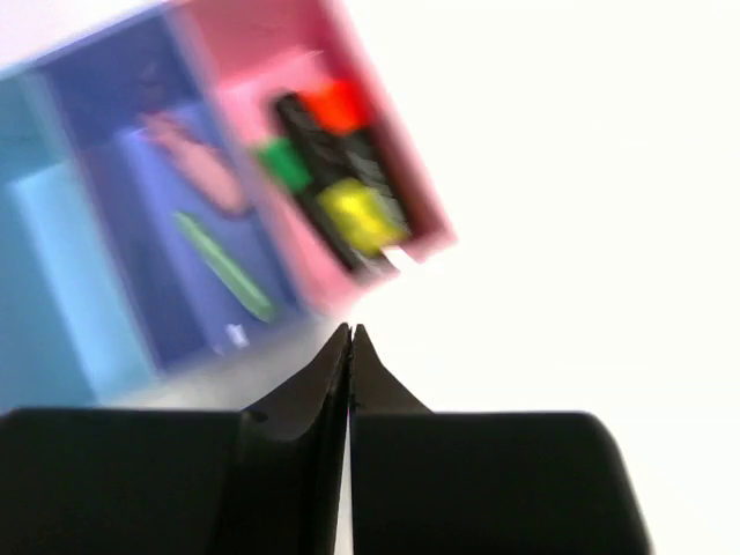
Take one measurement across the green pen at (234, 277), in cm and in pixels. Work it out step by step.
Physical size ≈ 8.7 cm
Endpoints: (177, 213), (272, 320)
Size in pixels = sqrt((272 - 177)^2 + (320 - 213)^2) = 143 px
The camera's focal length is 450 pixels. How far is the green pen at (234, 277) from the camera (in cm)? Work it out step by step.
Distance from the camera = focal length * physical size / size in pixels = 450 * 8.7 / 143 = 27.4 cm
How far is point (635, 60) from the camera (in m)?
0.284
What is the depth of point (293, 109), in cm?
25.2
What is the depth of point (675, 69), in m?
0.283
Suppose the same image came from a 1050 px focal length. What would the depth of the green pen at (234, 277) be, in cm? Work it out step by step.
Distance from the camera = focal length * physical size / size in pixels = 1050 * 8.7 / 143 = 63.9 cm
